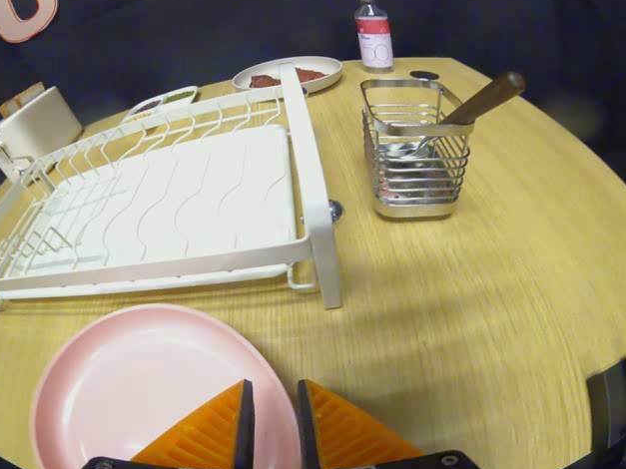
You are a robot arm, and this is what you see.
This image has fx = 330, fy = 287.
Question: What depth would a depth sensor at the camera report for the surface at (347,27) (inches)? Tell me briefly.
Answer: Approximately 22.2in.

Question: Does the camera see the surface at (428,297) at a greater distance than the surface at (202,67)?
Answer: no

Question: Length of the straight line joining the small bottle at (373,31) and the surface at (128,119) (inches)? Tell me briefly.
Answer: About 19.0in.

Question: depth from camera for the white dish rack at (181,201)
Use inches. Tell me briefly.
Answer: 12.0in from the camera.

